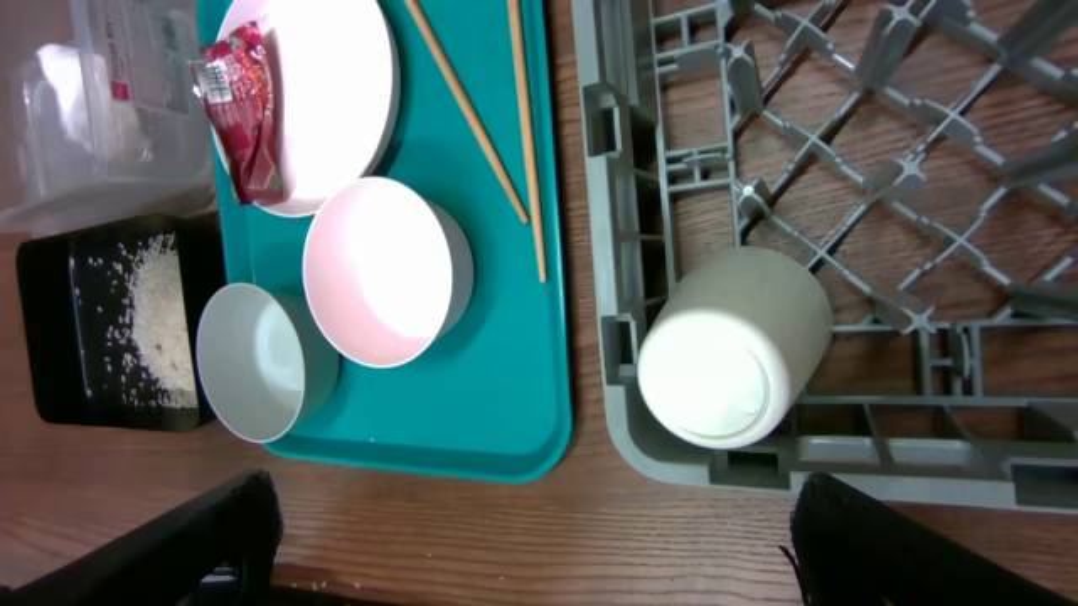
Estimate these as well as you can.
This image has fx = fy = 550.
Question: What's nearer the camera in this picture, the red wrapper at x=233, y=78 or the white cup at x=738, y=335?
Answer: The white cup

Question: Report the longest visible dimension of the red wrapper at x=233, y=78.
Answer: ~125 mm

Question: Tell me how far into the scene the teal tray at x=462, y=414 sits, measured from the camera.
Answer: ~382 mm

